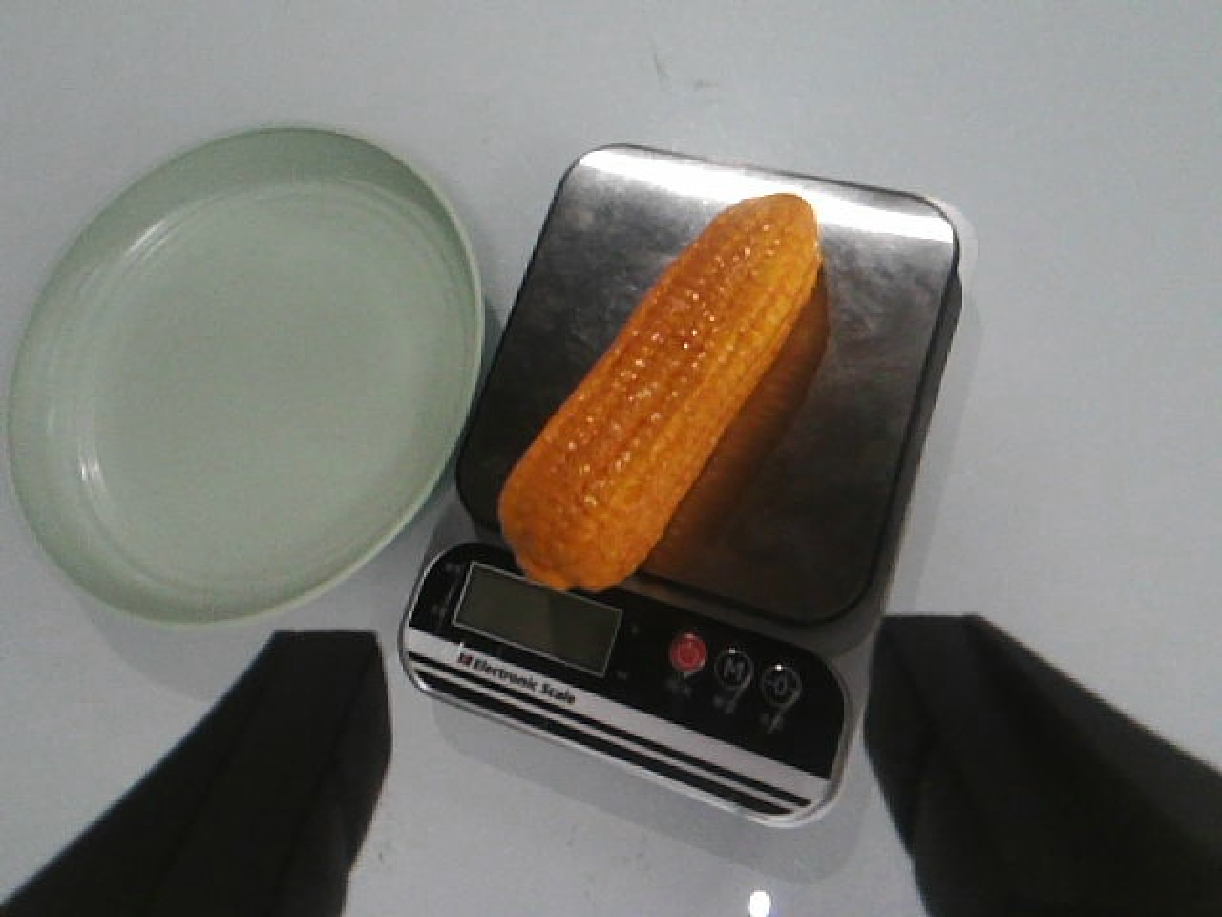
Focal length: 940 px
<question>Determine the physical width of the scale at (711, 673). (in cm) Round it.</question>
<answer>~14 centimetres</answer>
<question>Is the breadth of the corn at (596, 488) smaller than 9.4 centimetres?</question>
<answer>yes</answer>
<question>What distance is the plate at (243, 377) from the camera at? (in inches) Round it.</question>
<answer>~15 inches</answer>
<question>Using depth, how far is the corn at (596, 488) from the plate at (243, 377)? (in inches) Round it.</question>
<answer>~7 inches</answer>
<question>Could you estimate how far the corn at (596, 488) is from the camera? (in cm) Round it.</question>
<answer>~26 centimetres</answer>
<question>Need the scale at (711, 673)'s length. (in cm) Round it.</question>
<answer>~20 centimetres</answer>
